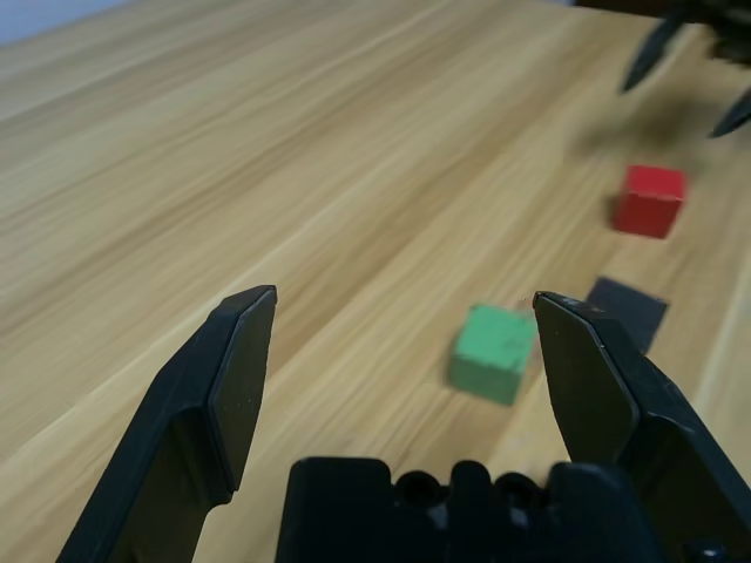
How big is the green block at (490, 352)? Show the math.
Actual span: about 5.3 cm
Endpoints: (476, 396), (505, 309)
Span in the image = sqrt((505 - 476)^2 + (396 - 309)^2) = 92 px
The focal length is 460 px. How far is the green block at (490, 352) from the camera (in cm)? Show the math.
Depth = focal length * actual span / span in the image = 460 * 5.3 / 92 = 26.5 cm
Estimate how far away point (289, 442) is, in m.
0.27
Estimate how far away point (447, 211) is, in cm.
39.8
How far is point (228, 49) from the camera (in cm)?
70.8
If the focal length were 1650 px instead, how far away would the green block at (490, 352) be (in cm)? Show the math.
Depth = focal length * actual span / span in the image = 1650 * 5.3 / 92 = 95.1 cm
